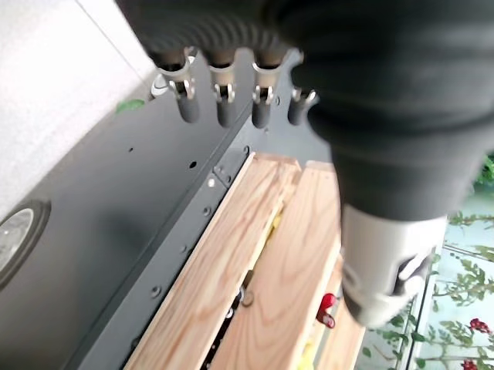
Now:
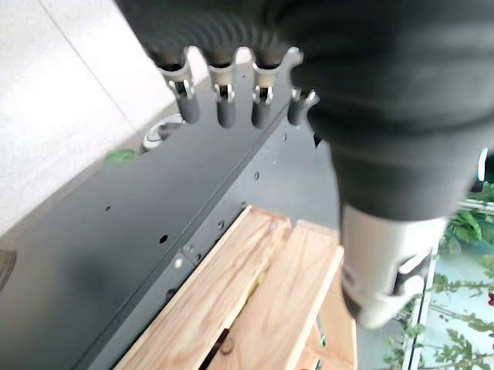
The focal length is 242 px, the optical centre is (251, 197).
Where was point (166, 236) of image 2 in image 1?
[195, 162]
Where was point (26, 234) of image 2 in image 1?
[56, 184]
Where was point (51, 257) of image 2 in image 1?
[86, 197]
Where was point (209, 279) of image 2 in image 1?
[243, 194]
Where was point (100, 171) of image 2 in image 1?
[114, 121]
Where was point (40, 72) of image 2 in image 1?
[39, 18]
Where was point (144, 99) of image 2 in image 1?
hidden
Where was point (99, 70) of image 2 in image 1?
[97, 13]
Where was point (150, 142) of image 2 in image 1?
[158, 90]
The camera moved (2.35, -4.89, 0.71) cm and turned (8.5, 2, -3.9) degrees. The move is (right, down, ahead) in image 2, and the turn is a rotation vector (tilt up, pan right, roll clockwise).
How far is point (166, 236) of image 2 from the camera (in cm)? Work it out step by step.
In image 1: (195, 162)
Lens distortion: small
Without the rotation = (195, 162) rotated by (-8.5, -2, 3.9) degrees = (188, 194)
Parallax in y = 194 - 236 = -42 px
Pixels from centre = 194 - 197 = -3 px
Depth = (focal length · move down - pixels from centre · move ahead) / parallax = (242 · (-4.89) - (-3) · 0.71) / (-42) = (-1183.38 - (-2.13)) / (-42) = -1181.25 / (-42) = 28.1 cm
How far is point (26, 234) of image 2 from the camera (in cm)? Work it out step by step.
In image 1: (56, 184)
Lens distortion: small
Without the rotation = (56, 184) rotated by (-8.5, -2, 3.9) degrees = (42, 206)
Parallax in y = 206 - 234 = -28 px
Pixels from centre = 206 - 197 = 9 px
Depth = (focal length · move down - pixels from centre · move ahead) / parallax = (242 · (-4.89) - 9 · 0.71) / (-28) = (-1183.38 - 6.39) / (-28) = -1189.77 / (-28) = 42.5 cm
